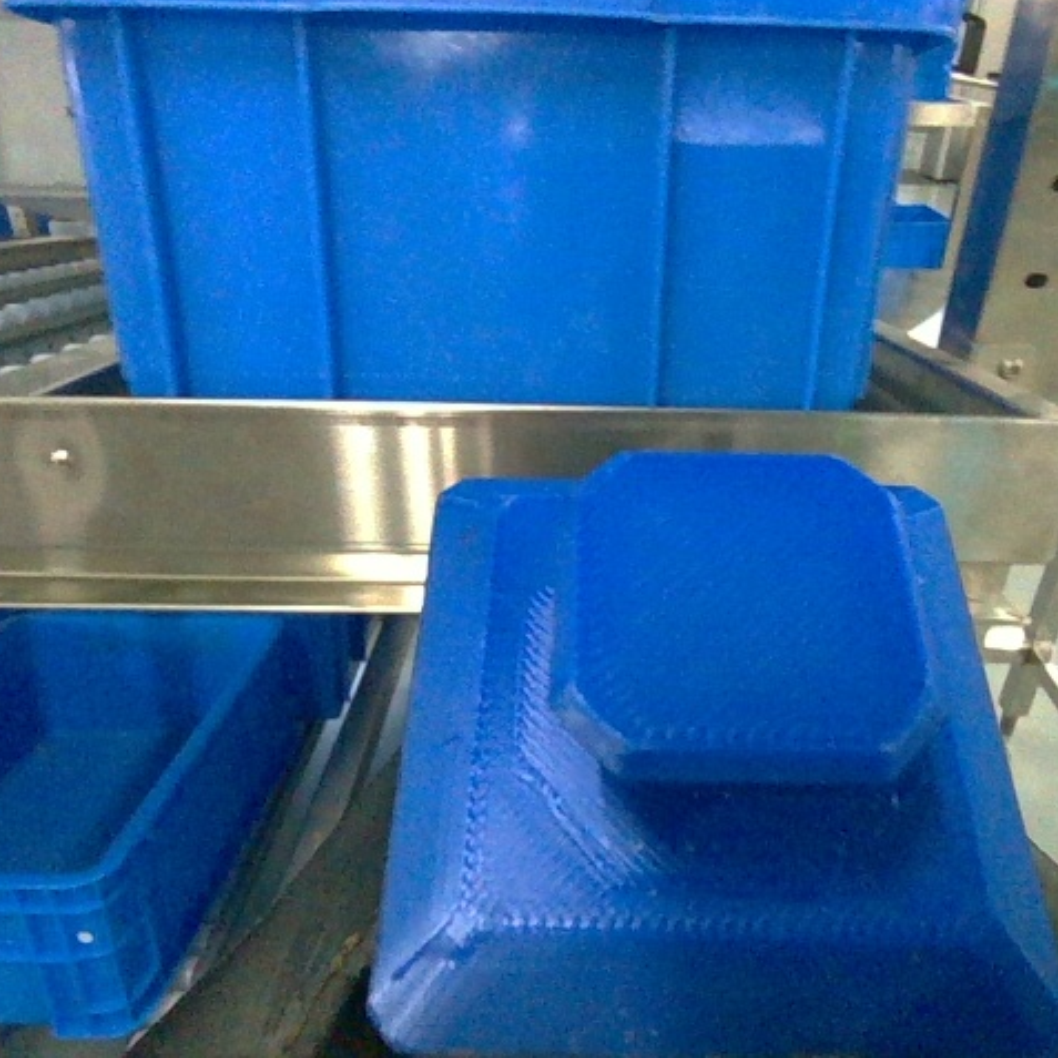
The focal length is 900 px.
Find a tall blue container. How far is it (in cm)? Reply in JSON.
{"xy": [506, 194], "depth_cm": 34.2}
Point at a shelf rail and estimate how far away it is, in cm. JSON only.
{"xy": [196, 493], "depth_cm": 37.8}
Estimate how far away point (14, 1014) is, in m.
0.672
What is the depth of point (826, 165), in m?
0.342
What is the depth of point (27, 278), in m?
1.022
